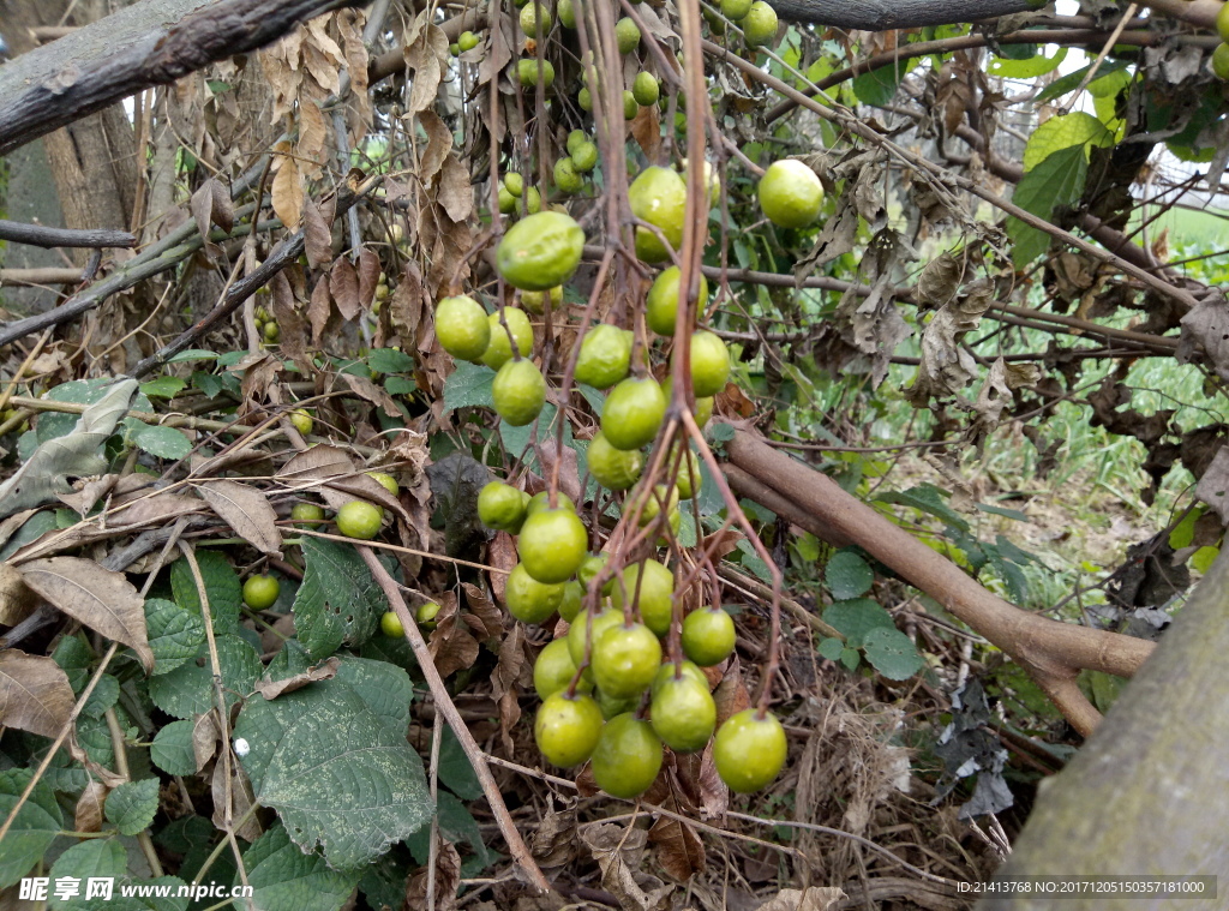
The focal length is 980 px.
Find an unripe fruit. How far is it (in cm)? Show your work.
Position in the image: (625, 756)
Edges: (622, 797), (630, 713)
Span in pixels = sqrt((630 - 622)^2 + (797 - 713)^2) = 84 px
Physical span: about 1.5 cm
Distance = focal length * physical span / span in pixels = 980 * 1.5 / 84 = 17.5 cm
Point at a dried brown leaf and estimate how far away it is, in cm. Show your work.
Position in the image: (94, 599)
Edges: (34, 559), (153, 653)
Span in pixels = sqrt((153 - 34)^2 + (653 - 559)^2) = 152 px
Physical span: about 4.1 cm
Distance = focal length * physical span / span in pixels = 980 * 4.1 / 152 = 26.4 cm
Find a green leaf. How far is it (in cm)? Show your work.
Position in the image: (334, 771)
Edges: (252, 700), (405, 838)
Span in pixels = sqrt((405 - 252)^2 + (838 - 700)^2) = 206 px
Physical span: about 5.5 cm
Distance = focal length * physical span / span in pixels = 980 * 5.5 / 206 = 26.2 cm
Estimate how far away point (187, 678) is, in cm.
28.2
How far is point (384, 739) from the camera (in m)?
0.279
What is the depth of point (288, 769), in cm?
25.9
